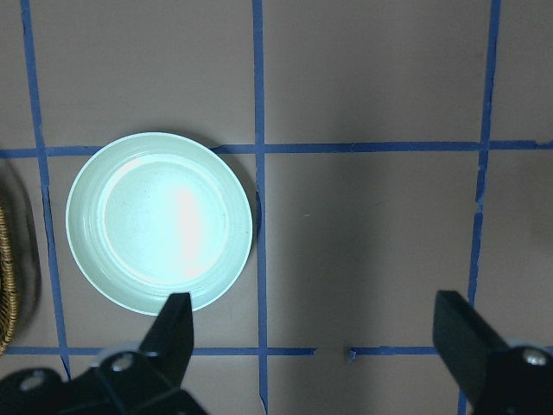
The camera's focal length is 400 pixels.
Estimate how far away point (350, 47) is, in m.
0.410
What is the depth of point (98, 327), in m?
0.474
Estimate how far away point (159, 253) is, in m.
0.449
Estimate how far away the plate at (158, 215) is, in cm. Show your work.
Actual span ≈ 19.5 cm
Edge pixels: (66, 233), (250, 212)
Span in the image = √((250 − 66)² + (233 − 212)²) = 185 px
Depth = focal length × actual span / span in the image = 400 × 19.5 / 185 = 42.2 cm
